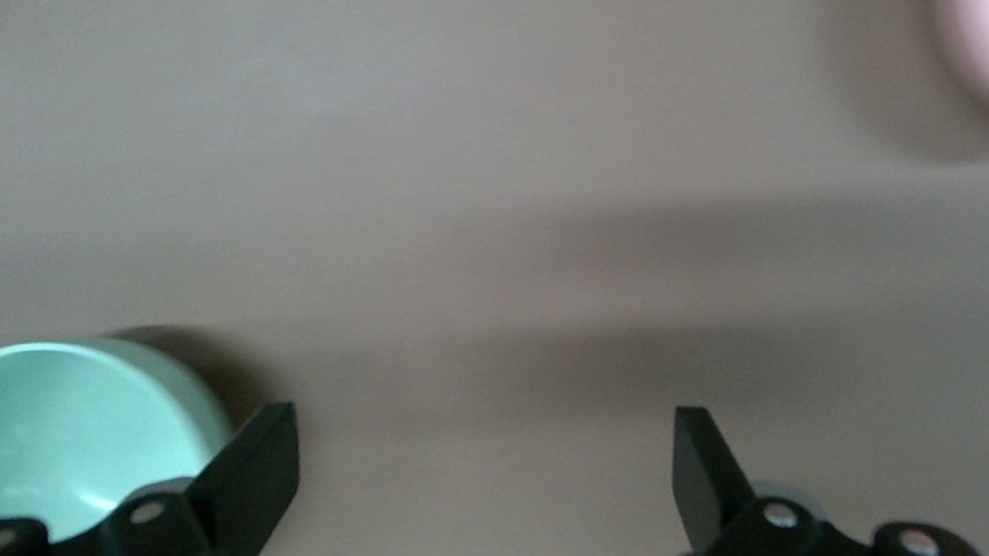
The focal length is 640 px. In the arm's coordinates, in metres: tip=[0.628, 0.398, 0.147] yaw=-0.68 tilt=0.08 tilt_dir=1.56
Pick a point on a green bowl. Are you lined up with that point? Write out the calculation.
Green bowl: at (105, 417)
Going straight down, the gripper lands at: (524, 295)
Error right in the image ~ -0.213 m
Error up in the image ~ -0.062 m
Image right, in the arm's axes = (cos(yaw), sin(yaw)) = (cos(-0.68), sin(-0.68)) = (0.778, -0.629)
Image up, in the arm's axes = (-sin(yaw), cos(yaw)) = (0.629, 0.778)
Move = error right * image right + error up * image up = -0.213 * (0.778, -0.629) + (-0.062) * (0.629, 0.778) = (-0.205, 0.086) m
Target = tip + move = (0.628, 0.398) + (-0.205, 0.086) = (0.423, 0.484) m
Distance to move = sqrt((-0.205)**2 + 0.086**2) = 0.222 m
Lined up (within 0.02 m)? 0.222 >= 0.02, so no
